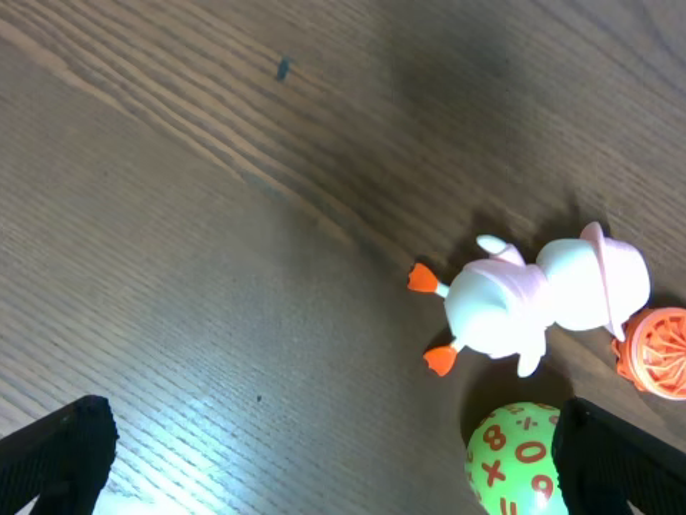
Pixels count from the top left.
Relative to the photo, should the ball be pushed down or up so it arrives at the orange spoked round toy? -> up
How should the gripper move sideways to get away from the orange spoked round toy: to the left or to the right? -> left
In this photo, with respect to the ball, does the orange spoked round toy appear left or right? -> right
